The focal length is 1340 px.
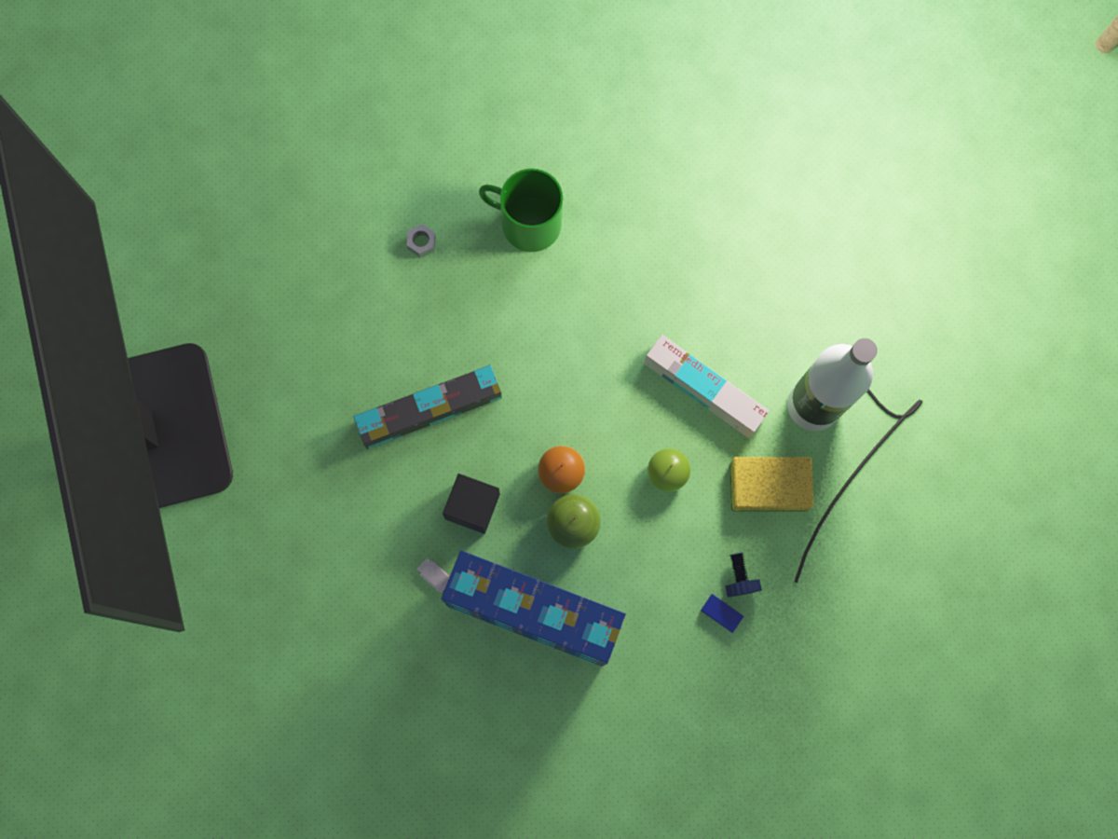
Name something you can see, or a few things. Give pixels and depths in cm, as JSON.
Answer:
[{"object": "monitor", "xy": [103, 394], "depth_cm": 160.2}]

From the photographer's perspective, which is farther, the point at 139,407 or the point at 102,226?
the point at 102,226

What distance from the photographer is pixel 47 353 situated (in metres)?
1.418

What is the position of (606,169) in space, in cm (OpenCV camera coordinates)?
(6.9, -36.8, 197.0)

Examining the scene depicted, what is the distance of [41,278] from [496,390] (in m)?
0.629

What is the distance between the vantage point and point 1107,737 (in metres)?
1.813

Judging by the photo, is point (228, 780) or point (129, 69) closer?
point (228, 780)

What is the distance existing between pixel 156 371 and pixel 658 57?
86.6cm

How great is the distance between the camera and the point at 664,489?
1.839 m

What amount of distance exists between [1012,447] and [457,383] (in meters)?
0.786

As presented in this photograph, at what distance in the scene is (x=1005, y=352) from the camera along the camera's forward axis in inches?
75.71

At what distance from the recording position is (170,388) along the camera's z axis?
1880 mm

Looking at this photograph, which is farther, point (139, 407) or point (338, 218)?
point (338, 218)

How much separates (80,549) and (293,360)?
1.953 feet

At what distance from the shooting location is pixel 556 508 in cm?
180.7

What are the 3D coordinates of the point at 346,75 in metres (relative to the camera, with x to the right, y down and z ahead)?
(-0.316, -0.510, 1.993)

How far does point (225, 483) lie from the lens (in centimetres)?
185.3

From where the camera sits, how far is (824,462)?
1885 mm
